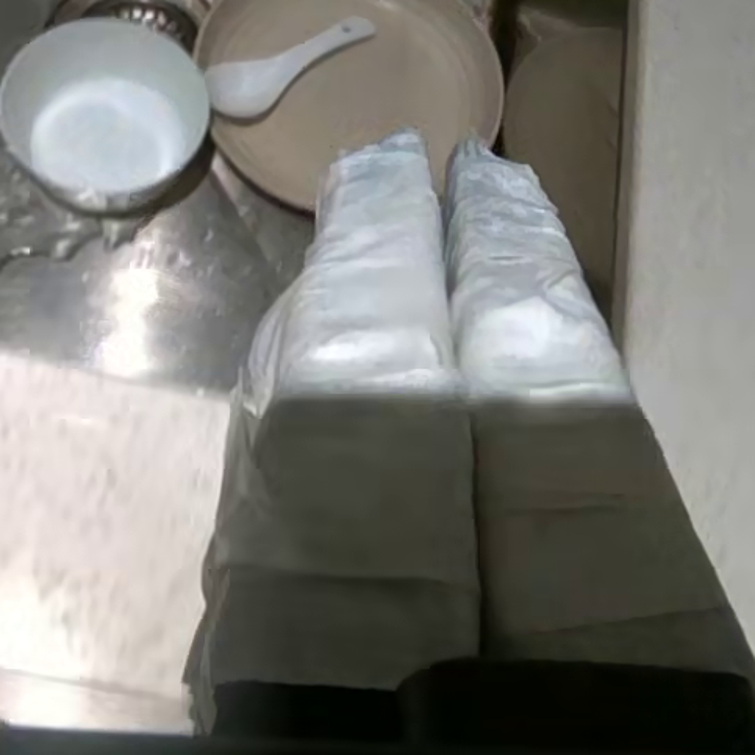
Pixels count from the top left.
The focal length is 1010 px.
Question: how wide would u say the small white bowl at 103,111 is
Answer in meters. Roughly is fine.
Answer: I'd estimate 0.12 m.

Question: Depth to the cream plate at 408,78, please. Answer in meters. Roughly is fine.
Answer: Roughly 0.68 m from the viewpoint.

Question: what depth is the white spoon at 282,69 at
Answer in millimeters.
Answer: 664 mm or so.

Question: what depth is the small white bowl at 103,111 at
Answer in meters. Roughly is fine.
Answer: I'd say 0.63 m.

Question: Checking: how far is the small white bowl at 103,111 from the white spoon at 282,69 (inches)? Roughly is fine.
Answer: Estimated: 5 in.

